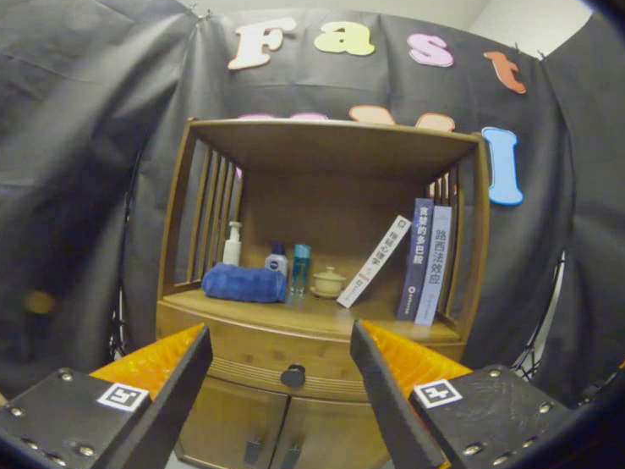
As the crow flies, the small lidded pot at (327, 282) to the countertop at (287, 317) is 0.199 m.
Of the folded blue towel at (245, 283) and the small lidded pot at (327, 282), the camera is closer to the folded blue towel.
The countertop at (287, 317) is at a depth of 0.471 m.
Between the surface at (204, 87) and the surface at (415, 306), the one closer to the camera is the surface at (415, 306).
Measured from the camera, the farther of the surface at (98, 299) and the surface at (417, 397) is the surface at (98, 299).
The surface at (214, 73) appears at a camera distance of 0.863 m.
